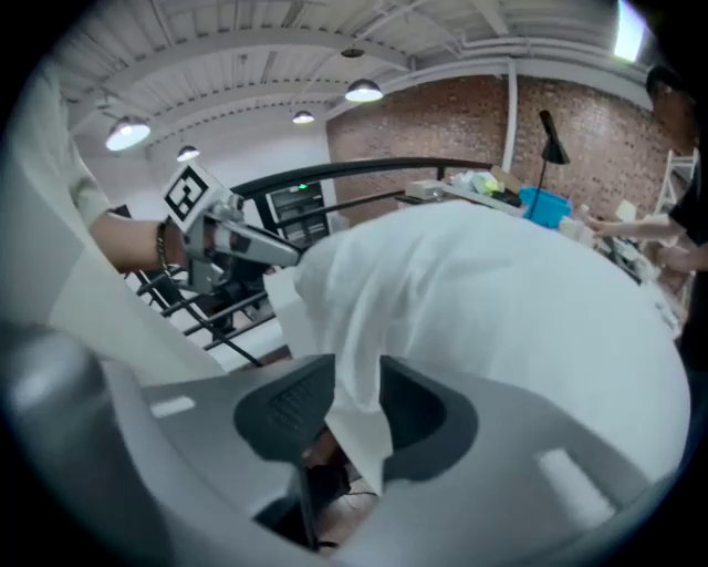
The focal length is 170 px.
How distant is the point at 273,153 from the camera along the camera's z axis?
168.01 inches

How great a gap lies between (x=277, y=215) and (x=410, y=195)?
565.5cm

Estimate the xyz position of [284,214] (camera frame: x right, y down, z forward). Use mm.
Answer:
(-2555, -2214, 5536)

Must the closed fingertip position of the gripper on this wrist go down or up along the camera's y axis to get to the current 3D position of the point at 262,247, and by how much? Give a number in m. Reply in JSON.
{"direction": "up", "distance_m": 0.087}

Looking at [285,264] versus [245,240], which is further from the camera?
[285,264]

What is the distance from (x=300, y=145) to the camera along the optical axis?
4.584 meters

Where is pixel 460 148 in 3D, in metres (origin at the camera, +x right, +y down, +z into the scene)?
(1.709, -2.068, 2.053)

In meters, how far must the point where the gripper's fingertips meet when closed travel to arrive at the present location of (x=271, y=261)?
0.152

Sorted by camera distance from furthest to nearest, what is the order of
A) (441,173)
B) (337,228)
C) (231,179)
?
(337,228)
(231,179)
(441,173)

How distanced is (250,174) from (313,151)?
7.492 feet

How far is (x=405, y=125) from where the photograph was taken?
2.601 metres

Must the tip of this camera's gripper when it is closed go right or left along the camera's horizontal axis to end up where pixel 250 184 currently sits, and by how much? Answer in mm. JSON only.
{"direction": "left", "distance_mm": 444}

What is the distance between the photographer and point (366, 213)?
5.043 meters

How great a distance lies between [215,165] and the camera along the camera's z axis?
3456 millimetres

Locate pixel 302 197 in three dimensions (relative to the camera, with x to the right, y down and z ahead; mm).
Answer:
(-1934, -2836, 5577)

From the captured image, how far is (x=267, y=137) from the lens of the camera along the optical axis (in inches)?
152.70

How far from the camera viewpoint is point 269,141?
3.970 metres

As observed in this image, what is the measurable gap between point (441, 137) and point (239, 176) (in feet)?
17.853

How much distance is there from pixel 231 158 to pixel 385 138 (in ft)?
14.442

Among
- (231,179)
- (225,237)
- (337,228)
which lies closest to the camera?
(225,237)

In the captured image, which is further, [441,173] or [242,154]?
[242,154]

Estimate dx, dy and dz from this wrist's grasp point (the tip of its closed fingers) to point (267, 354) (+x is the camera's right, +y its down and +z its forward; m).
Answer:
(-0.588, 0.478, 0.873)

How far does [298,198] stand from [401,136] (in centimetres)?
403.0

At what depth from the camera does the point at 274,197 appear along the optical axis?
497.1 centimetres

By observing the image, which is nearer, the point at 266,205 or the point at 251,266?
the point at 251,266

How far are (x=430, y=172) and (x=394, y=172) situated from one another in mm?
1000

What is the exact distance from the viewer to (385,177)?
12.301 ft
